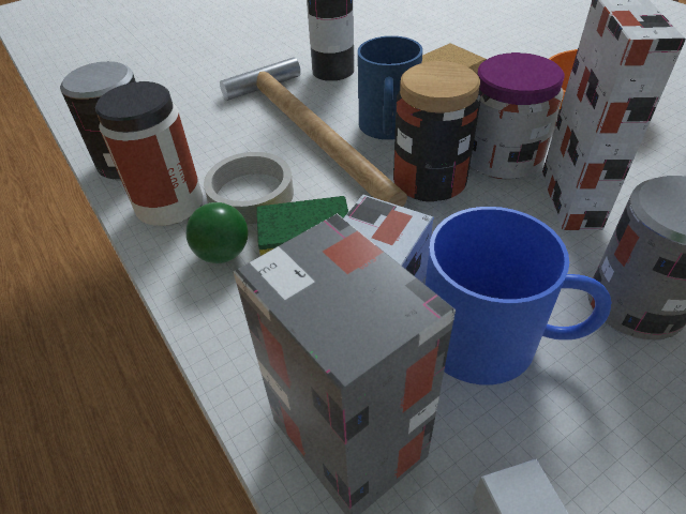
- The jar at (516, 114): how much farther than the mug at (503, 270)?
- 7.7 centimetres.
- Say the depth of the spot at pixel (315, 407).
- 26.9 centimetres.
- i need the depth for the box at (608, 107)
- 42.1 centimetres.
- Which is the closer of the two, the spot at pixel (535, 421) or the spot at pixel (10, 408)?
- The spot at pixel (535, 421).
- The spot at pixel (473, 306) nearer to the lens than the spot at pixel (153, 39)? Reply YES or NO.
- YES.
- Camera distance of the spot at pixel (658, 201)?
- 37.6 centimetres.
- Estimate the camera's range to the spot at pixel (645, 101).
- 41.6 centimetres.
